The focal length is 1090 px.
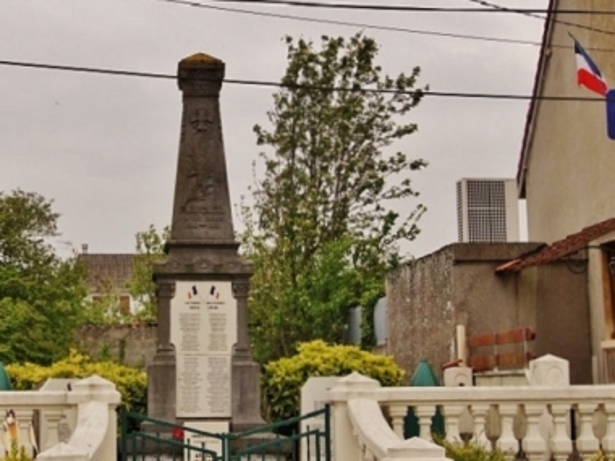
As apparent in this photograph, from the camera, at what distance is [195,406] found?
14.3 m

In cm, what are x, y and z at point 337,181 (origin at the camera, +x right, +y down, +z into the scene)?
(76, -126, 2846)

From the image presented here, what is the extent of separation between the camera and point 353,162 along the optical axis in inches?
1111

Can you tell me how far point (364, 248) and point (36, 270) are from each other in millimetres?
10400

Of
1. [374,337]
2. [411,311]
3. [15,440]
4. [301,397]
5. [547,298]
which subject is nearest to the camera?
[15,440]

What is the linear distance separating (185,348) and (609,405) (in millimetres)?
5969

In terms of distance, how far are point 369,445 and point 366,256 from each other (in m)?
19.8

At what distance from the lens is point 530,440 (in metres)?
10.3

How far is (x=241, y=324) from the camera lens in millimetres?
14586

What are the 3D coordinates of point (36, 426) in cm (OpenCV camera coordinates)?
(-300, 217, 1178)

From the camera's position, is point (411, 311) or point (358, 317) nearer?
point (411, 311)

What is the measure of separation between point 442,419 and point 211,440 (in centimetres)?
404

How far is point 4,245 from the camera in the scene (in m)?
32.9

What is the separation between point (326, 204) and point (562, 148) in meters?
8.78

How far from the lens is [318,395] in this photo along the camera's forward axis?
44.2 feet

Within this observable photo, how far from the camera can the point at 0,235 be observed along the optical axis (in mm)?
32786

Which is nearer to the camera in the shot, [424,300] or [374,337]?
[424,300]

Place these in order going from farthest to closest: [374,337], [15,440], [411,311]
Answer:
[374,337]
[411,311]
[15,440]

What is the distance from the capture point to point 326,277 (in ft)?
86.4

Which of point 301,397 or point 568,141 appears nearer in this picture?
point 301,397

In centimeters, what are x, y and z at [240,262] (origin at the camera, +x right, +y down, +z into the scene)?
(-91, 44, 1463)

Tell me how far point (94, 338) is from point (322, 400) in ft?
79.3

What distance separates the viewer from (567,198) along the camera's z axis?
20.5m
